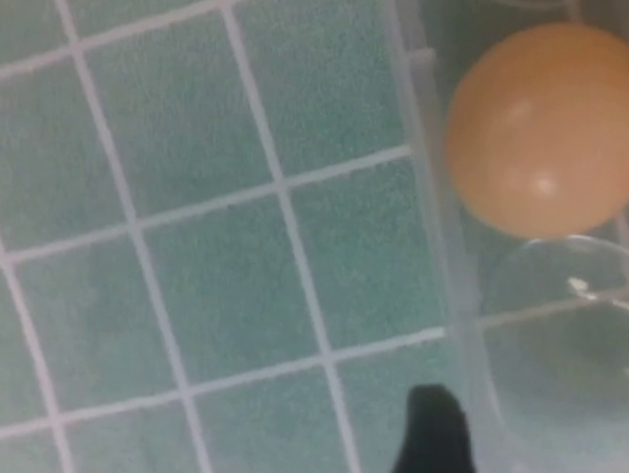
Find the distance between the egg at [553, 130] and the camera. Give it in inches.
6.7 in.
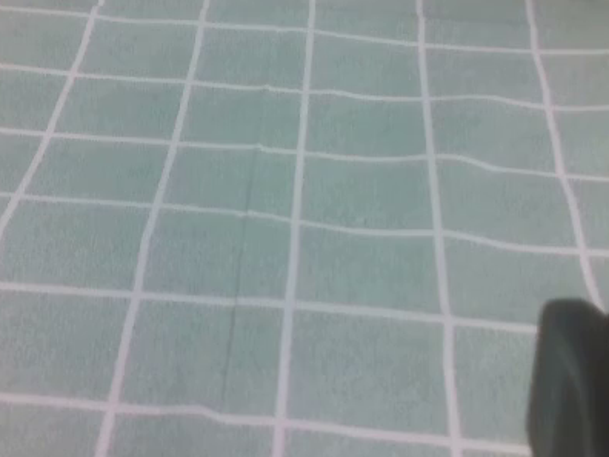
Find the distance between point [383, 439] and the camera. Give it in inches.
10.2 in.
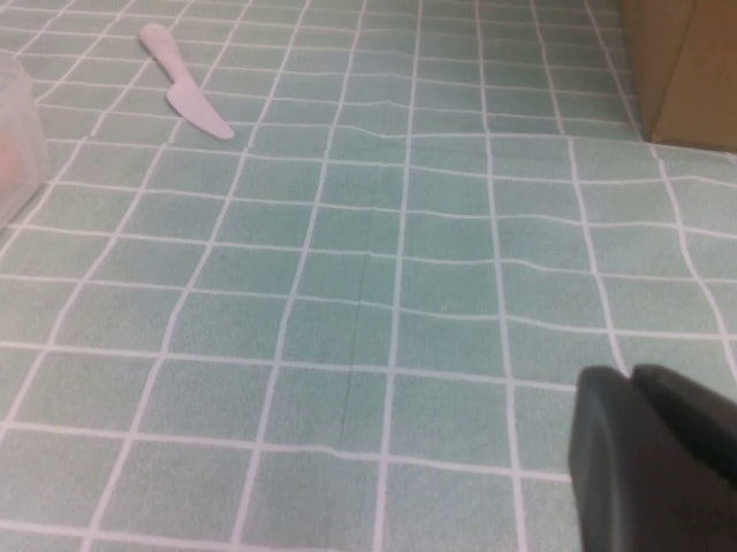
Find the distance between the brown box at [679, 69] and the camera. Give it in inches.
15.5 in.
